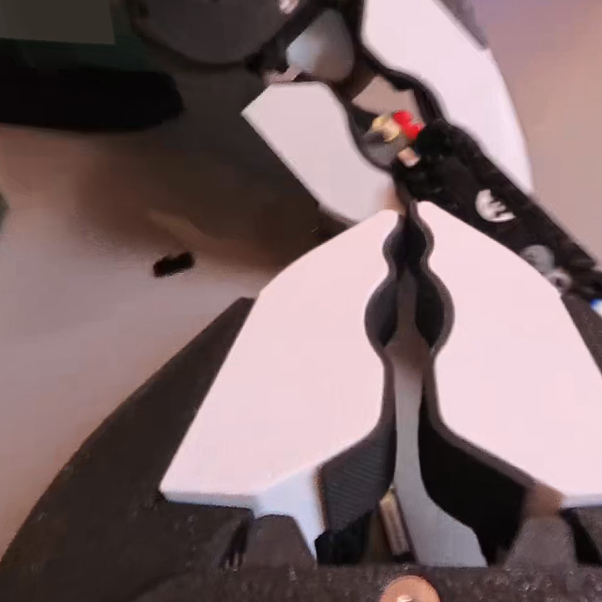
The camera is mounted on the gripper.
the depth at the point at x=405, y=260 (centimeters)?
about 12.4 centimeters
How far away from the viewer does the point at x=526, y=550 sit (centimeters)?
about 5.7 centimeters
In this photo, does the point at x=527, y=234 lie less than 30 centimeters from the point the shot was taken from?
yes
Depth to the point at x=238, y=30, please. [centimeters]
about 16.5 centimeters
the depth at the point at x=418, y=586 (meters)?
about 0.054 meters
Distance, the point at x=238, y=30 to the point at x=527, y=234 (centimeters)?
about 11.1 centimeters
